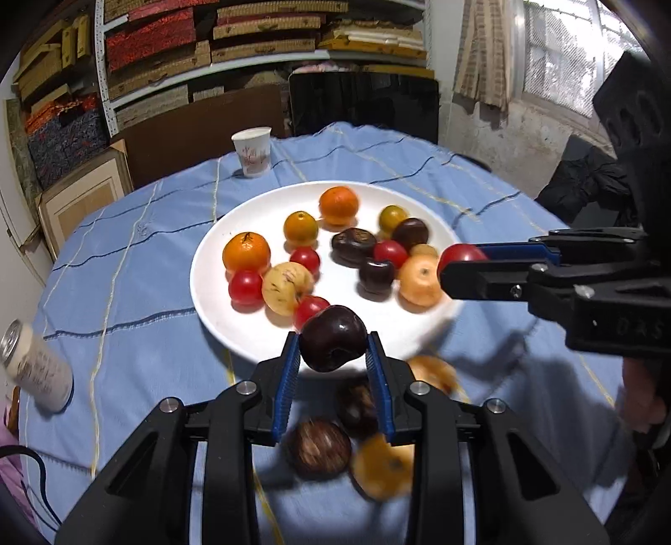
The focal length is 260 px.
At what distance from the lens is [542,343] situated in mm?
175

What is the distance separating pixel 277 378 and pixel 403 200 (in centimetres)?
26.8

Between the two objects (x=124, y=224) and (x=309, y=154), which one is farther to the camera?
(x=309, y=154)

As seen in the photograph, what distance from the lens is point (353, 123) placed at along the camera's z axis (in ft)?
4.022

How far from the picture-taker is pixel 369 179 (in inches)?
16.11

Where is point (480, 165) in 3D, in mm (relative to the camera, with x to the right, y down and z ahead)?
(909, -676, 1283)

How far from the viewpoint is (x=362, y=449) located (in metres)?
0.120

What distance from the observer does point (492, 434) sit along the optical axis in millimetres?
51

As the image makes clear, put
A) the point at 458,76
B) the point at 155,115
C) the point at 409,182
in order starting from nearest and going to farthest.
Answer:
the point at 409,182 → the point at 155,115 → the point at 458,76

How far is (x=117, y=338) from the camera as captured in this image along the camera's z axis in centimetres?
19.5

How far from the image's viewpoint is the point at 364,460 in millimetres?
112

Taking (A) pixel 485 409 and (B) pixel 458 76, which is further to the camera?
(B) pixel 458 76

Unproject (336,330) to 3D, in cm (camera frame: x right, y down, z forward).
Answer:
(0.2, 2.4, 11.0)

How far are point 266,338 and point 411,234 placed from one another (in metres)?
0.159

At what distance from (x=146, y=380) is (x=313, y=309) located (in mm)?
160

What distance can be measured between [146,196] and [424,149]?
62.2 centimetres

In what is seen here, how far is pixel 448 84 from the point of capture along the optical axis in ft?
4.025

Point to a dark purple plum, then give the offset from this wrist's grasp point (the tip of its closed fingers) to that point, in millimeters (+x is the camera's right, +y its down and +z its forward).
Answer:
(334, 344), offset (1, -5, -22)

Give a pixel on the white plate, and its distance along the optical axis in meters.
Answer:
(218,310), 0.193 meters
